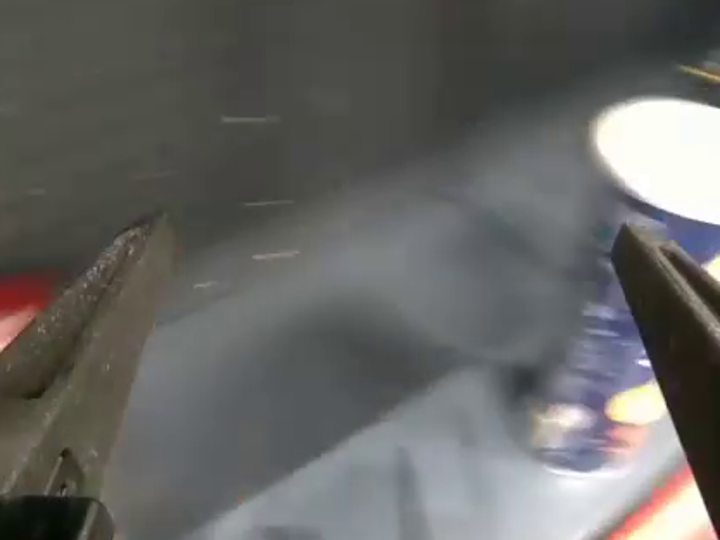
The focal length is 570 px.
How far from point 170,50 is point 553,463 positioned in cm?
33.2

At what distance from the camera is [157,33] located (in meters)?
0.308

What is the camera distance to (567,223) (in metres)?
0.496

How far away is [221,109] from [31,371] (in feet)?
0.983

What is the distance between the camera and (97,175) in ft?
1.094

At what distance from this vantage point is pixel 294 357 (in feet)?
1.321

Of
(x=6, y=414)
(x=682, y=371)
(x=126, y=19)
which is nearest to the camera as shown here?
(x=6, y=414)

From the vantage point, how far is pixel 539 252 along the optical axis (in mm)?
476

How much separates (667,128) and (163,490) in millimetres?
335

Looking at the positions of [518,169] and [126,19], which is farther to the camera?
[518,169]

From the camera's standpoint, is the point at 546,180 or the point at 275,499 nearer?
the point at 275,499

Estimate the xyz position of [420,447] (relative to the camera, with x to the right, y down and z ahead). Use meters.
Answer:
(0.038, 0.111, 0.355)

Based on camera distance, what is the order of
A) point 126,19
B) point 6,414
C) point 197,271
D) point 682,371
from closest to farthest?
point 6,414 → point 682,371 → point 126,19 → point 197,271

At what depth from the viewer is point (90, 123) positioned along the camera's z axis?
315 millimetres

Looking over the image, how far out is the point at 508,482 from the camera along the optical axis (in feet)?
1.106

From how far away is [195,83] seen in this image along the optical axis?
0.337 meters

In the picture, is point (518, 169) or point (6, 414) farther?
point (518, 169)

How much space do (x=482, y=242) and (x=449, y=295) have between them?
0.071 metres

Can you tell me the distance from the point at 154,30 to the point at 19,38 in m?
0.067

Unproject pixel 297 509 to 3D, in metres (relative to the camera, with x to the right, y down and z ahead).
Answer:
(-0.036, 0.139, 0.326)

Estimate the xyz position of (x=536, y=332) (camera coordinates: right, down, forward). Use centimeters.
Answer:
(13.0, 4.6, 41.9)

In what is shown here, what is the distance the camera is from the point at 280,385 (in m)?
0.386

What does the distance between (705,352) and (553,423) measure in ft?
0.932
